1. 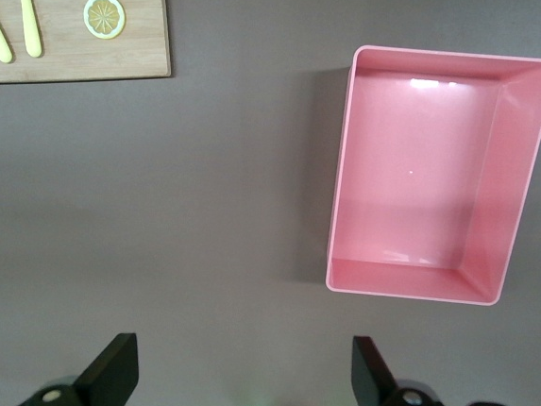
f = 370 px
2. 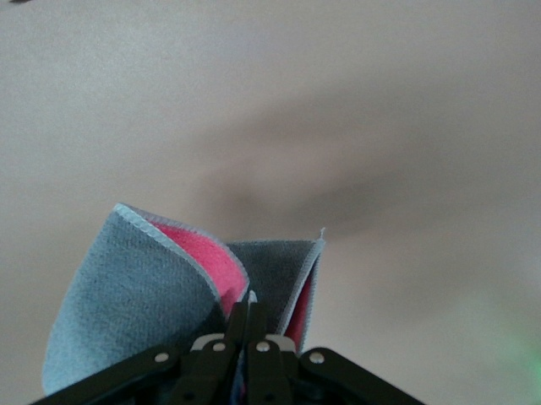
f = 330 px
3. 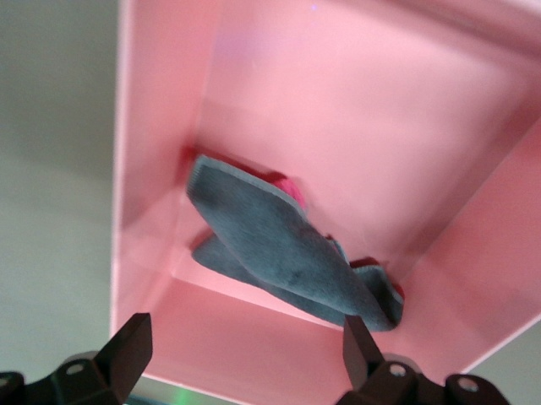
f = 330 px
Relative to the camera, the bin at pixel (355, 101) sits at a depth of 22.4cm.
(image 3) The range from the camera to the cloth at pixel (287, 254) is 25.0cm.
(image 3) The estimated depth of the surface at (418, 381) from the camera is 10.1cm.
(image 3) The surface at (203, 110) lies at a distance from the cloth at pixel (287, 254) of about 12.4cm.
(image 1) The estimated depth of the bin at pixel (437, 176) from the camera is 56.4cm.
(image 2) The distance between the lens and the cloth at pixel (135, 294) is 15.6cm.
